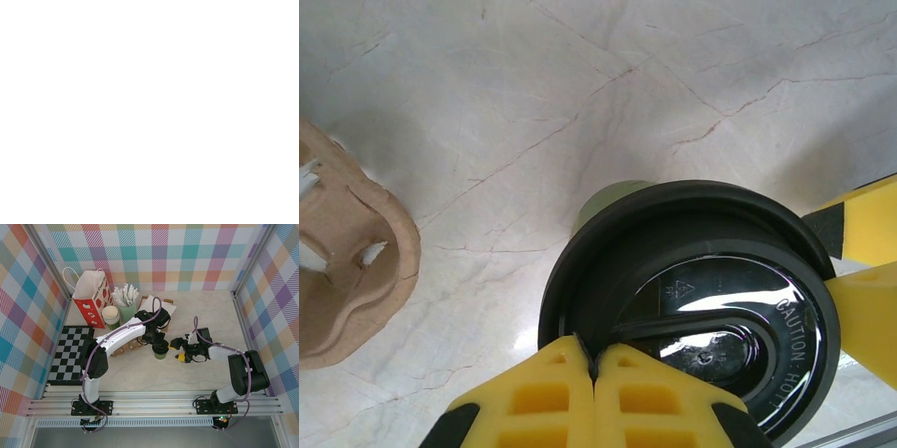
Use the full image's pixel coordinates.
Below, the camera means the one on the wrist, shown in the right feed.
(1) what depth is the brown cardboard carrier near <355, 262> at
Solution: 19.7 cm
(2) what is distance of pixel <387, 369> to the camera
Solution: 21.9 cm
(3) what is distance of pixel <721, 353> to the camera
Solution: 10.1 cm
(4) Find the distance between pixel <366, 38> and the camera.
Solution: 17.4 cm
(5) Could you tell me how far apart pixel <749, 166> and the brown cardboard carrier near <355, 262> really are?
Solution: 22.3 cm
